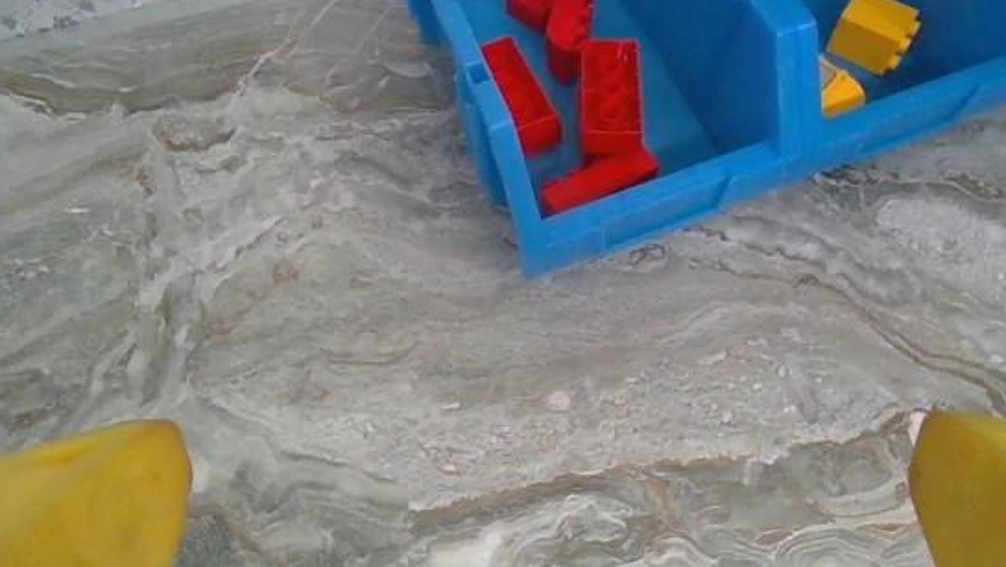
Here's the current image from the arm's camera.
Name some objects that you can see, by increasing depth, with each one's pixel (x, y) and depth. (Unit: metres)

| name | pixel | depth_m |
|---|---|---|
| red toy brick | [611, 119] | 0.380 |
| red toy brick | [606, 176] | 0.384 |
| red toy brick | [538, 126] | 0.394 |

